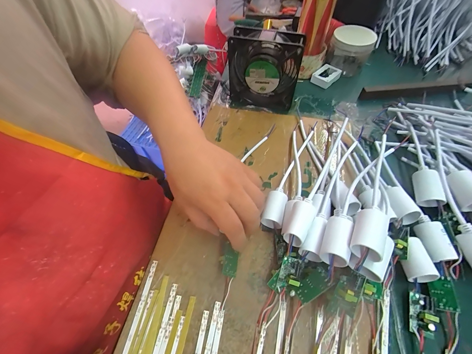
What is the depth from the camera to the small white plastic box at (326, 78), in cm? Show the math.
Edge pixels: (315, 84), (335, 67)
Actual size parallel to the image plane ≈ 5.7 cm
Size in the image = √((335 - 315)² + (84 - 67)²) = 26 px
Focal length ≈ 220 px
Depth = focal length × actual size / size in the image = 220 × 5.7 / 26 = 48.2 cm
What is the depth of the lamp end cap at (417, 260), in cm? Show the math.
Edge pixels: (408, 237), (433, 281)
Actual size parallel to the image plane ≈ 5.7 cm
Size in the image = √((433 - 408)² + (281 - 237)²) = 51 px
Depth = focal length × actual size / size in the image = 220 × 5.7 / 51 = 24.6 cm
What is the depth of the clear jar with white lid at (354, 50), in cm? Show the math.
Edge pixels: (367, 27), (343, 75)
Actual size parallel to the image plane ≈ 11.4 cm
Size in the image = √((367 - 343)² + (75 - 27)²) = 54 px
Depth = focal length × actual size / size in the image = 220 × 11.4 / 54 = 46.4 cm
